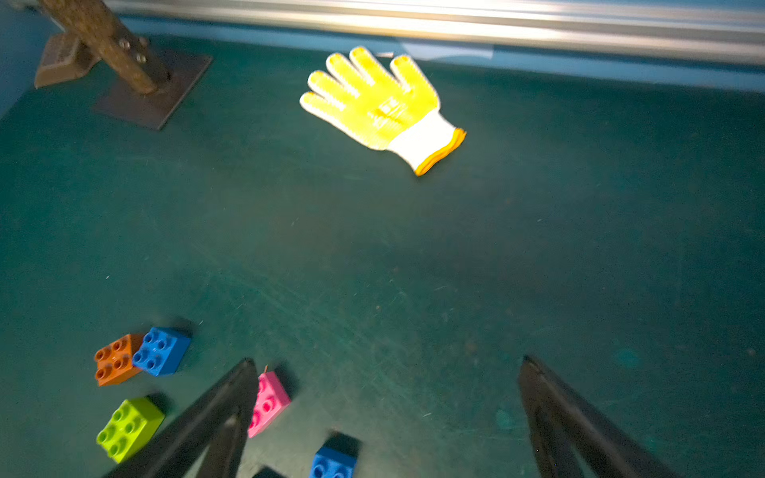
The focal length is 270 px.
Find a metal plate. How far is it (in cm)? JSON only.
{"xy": [147, 110], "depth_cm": 41.0}
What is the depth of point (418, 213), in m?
0.307
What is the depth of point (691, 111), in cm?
31.9
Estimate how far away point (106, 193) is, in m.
0.362
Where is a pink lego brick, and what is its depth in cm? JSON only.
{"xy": [272, 402], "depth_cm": 22.8}
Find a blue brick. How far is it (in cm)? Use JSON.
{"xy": [157, 357], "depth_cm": 25.4}
